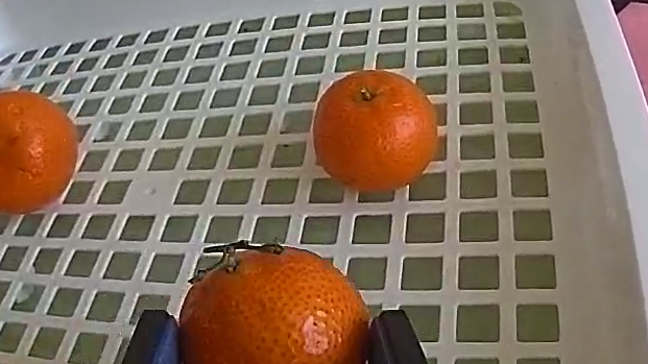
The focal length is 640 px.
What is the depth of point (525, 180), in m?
0.181
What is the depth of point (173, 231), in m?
0.205
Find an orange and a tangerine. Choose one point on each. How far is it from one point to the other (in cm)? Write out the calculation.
Orange: at (273, 331), depth ≈ 11.0 cm
Tangerine: at (373, 123), depth ≈ 17.6 cm
Difference across the image ≈ 4.9 cm
Depth difference = 17.6 - 11.0 = 6.6 cm
Straight-line distance = √(difference across the image² + depth difference²) = √(4.9² + 6.6²) = 8.2 cm
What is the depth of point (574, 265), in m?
0.156
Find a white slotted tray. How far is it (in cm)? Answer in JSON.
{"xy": [534, 260], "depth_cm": 16.2}
